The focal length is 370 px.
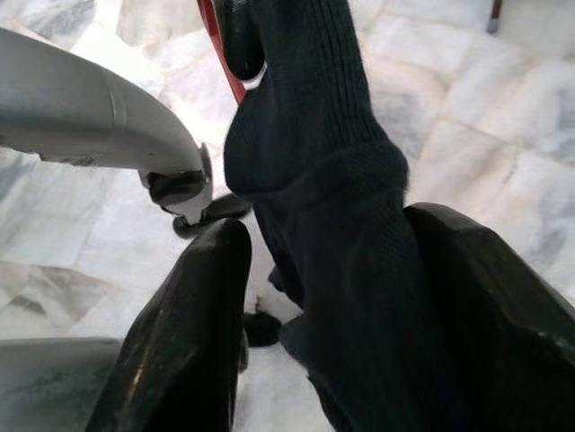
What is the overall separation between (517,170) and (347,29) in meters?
0.91

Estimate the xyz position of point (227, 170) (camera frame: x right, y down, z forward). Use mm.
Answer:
(-21, -14, 128)

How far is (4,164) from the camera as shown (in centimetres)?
97.2

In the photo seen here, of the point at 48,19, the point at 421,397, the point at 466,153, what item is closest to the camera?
the point at 421,397

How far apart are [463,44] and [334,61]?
104.5cm

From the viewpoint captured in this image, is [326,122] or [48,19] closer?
[326,122]

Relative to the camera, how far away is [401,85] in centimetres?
91.0

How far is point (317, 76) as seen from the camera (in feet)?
0.24

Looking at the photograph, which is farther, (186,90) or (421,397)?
(186,90)

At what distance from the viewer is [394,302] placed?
69mm

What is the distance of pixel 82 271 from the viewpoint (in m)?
0.86

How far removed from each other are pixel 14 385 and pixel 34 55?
8.73 inches

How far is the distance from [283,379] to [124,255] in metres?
0.47

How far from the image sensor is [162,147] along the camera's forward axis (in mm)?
392

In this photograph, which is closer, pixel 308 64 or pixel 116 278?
pixel 308 64

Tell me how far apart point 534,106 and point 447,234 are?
3.312 ft

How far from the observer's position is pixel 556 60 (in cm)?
89.9

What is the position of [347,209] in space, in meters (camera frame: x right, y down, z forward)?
(0.012, 0.000, 0.072)

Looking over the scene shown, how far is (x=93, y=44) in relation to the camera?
1039 mm

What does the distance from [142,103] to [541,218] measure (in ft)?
2.73

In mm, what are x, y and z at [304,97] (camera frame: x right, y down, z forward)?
(4, -23, 76)

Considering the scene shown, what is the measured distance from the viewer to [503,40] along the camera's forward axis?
92.4 centimetres

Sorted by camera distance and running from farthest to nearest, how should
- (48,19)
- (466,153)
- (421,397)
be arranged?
(48,19) > (466,153) > (421,397)
